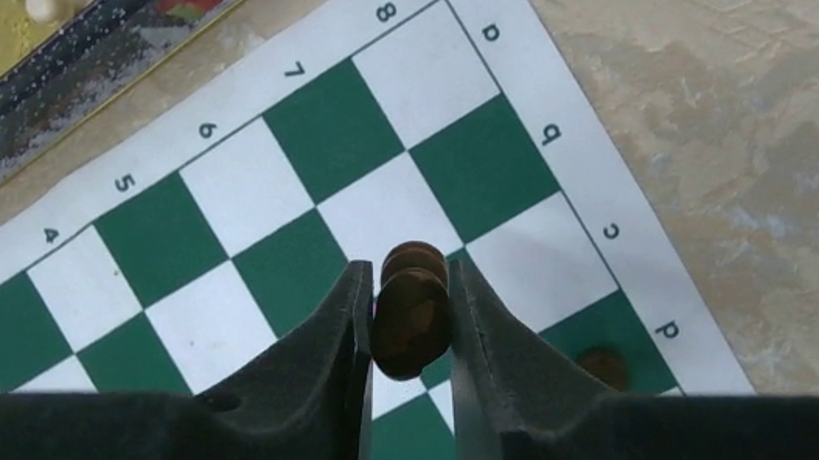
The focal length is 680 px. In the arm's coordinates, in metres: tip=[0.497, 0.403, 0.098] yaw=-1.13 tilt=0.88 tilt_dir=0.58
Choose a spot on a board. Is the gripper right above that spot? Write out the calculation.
Board: at (400, 126)
Where the gripper would land: (412, 272)
Gap right in the picture ≈ -0.017 m
Gap up in the picture ≈ 0.038 m
Picture right, in the arm's axes = (cos(yaw), sin(yaw)) = (cos(-1.13), sin(-1.13)) = (0.427, -0.904)
Picture up, in the arm's axes = (-sin(yaw), cos(yaw)) = (0.904, 0.427)
Move = gap right * picture right + gap up * picture up = -0.017 * (0.427, -0.904) + 0.038 * (0.904, 0.427) = (0.027, 0.032) m
Target = tip + move = (0.497, 0.403) + (0.027, 0.032) = (0.524, 0.435) m
Distance to move = sqrt(0.027^2 + 0.032^2) = 0.042 m
Lined up (within 0.02 m)? 0.042 >= 0.02, so no
